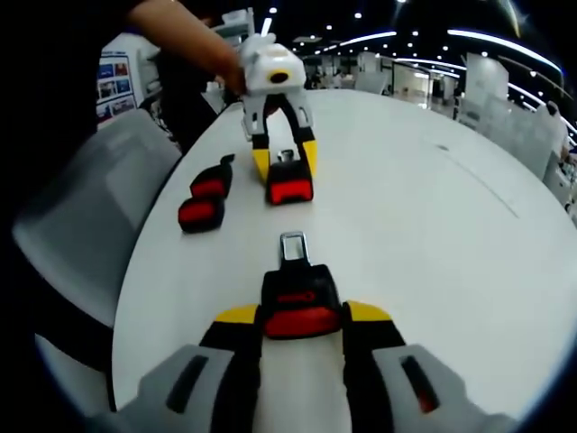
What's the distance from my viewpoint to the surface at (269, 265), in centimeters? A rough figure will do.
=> about 16 centimeters
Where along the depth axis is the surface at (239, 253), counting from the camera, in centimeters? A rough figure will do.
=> about 17 centimeters
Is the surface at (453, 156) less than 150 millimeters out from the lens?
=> no
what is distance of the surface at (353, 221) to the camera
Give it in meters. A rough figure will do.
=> about 0.19 meters
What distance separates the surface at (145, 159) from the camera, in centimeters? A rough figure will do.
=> about 30 centimeters
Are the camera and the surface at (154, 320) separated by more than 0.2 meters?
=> no
